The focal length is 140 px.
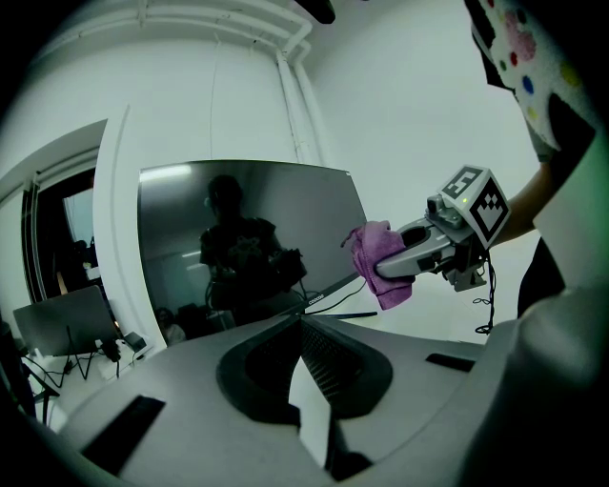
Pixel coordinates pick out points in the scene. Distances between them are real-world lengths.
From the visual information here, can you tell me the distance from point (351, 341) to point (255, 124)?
41.33 inches

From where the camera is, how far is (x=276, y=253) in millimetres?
300

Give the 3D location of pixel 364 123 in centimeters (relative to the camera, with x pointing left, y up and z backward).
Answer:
(-41.5, 83.1, -78.1)

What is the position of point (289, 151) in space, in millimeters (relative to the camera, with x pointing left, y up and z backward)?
(98, 598, -832)

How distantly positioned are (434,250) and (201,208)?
36.5 centimetres

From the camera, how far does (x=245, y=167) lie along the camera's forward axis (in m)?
0.294

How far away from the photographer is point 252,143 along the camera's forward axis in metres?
0.687

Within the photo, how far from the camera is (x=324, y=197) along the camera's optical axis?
40.9 centimetres

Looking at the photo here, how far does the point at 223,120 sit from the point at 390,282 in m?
1.012

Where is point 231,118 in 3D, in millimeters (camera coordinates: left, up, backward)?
(415, 711, -610)

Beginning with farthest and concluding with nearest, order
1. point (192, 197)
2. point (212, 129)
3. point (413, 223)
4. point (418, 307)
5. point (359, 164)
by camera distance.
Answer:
point (359, 164) → point (212, 129) → point (418, 307) → point (192, 197) → point (413, 223)

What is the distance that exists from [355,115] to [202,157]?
3.350ft

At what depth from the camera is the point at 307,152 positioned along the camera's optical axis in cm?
81.6

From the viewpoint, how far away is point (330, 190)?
432mm

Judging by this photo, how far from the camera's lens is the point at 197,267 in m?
0.214

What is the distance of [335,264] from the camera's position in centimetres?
38.1

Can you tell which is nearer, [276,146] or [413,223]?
[413,223]

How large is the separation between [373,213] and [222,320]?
995 mm

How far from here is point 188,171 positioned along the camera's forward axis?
0.738ft

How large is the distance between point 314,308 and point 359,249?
32.2 centimetres

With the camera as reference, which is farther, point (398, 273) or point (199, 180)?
point (199, 180)

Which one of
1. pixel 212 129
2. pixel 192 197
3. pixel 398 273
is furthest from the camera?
pixel 212 129

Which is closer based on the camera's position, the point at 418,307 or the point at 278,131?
the point at 418,307
